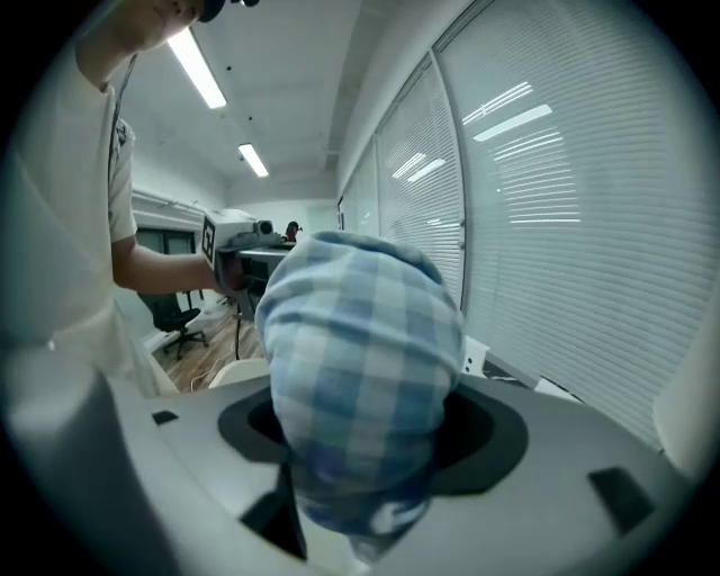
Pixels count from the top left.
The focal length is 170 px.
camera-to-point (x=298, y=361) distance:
6 centimetres.
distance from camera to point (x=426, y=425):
6 centimetres.
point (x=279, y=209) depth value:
382 centimetres.
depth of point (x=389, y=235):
148 centimetres.
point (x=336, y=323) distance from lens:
7 centimetres.
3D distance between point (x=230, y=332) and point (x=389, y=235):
258 centimetres.
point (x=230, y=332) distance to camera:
208 centimetres.
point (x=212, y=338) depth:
188 centimetres.
